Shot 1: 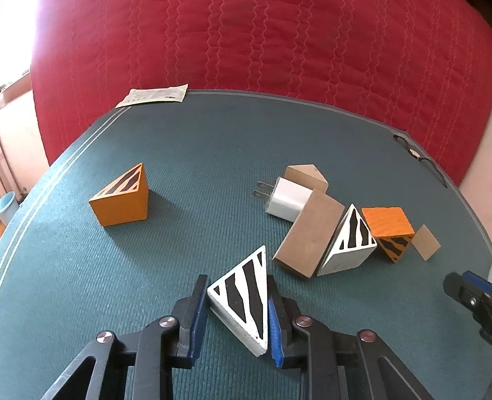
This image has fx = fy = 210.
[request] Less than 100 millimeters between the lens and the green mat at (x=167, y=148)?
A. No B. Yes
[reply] A. No
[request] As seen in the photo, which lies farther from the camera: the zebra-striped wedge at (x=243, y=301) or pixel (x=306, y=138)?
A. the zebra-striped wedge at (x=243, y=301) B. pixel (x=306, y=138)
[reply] B. pixel (x=306, y=138)
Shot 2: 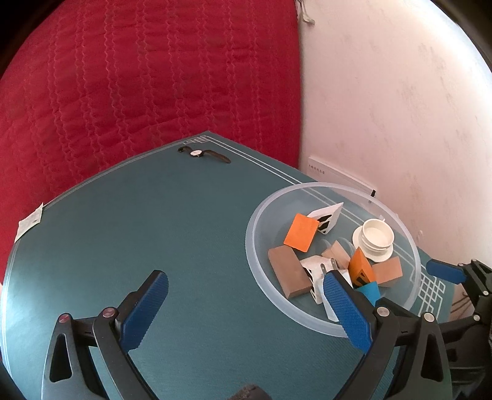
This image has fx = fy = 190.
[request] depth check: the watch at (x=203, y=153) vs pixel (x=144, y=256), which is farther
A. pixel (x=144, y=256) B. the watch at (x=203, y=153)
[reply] B. the watch at (x=203, y=153)
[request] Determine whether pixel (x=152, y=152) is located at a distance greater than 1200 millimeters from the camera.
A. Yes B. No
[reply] B. No
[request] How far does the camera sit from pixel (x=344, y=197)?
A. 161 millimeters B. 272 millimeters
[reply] B. 272 millimeters
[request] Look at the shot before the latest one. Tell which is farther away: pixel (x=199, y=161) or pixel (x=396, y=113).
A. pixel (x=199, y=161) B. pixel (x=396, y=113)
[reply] B. pixel (x=396, y=113)
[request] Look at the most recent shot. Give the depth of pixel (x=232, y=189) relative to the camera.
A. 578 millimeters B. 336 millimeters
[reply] B. 336 millimeters
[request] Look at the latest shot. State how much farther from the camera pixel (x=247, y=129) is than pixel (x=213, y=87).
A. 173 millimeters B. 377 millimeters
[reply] A. 173 millimeters
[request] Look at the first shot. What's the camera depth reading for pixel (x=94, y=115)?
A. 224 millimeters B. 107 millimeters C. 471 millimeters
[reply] C. 471 millimeters
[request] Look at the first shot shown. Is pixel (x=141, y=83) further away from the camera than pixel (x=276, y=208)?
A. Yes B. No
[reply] A. Yes
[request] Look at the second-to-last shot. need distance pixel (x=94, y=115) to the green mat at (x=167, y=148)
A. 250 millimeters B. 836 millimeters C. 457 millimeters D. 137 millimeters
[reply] C. 457 millimeters
